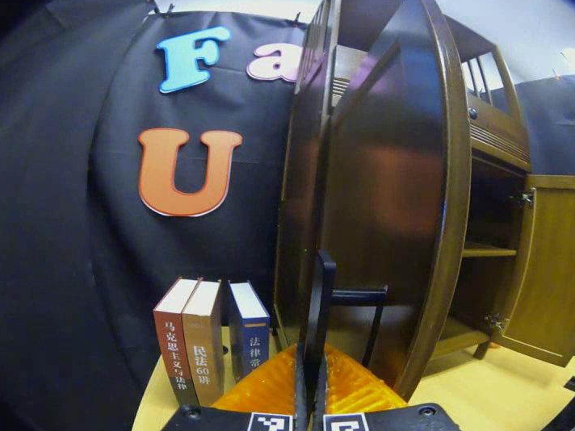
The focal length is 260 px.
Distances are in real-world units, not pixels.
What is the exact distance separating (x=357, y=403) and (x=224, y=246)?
0.720 m

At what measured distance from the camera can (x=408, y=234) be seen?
11.4cm

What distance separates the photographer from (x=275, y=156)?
773 mm

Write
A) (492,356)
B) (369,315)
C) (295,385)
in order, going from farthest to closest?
(492,356) → (369,315) → (295,385)

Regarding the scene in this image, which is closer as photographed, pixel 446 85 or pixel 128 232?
pixel 446 85

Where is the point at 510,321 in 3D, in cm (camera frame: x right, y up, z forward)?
(54.4, -29.0, 40.3)

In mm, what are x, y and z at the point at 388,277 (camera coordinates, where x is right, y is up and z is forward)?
(54, -37, 127)

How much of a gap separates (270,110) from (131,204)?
0.530 meters

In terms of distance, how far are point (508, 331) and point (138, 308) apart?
3.528 feet

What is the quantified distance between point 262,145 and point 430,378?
85.8 cm

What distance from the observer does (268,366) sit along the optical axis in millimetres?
100

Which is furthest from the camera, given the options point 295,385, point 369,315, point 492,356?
point 492,356

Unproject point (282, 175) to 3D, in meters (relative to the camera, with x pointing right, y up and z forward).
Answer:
(-0.017, 0.139, 0.780)

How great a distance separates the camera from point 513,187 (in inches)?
17.98

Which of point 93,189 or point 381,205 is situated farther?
point 93,189

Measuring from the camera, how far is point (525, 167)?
40.1cm

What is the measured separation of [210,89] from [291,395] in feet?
2.822

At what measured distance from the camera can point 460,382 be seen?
0.379 meters

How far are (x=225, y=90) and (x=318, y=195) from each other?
619 mm

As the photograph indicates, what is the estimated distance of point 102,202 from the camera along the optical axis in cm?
63.1

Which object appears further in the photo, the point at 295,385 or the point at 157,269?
the point at 157,269

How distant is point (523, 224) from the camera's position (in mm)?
419

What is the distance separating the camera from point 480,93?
0.558m
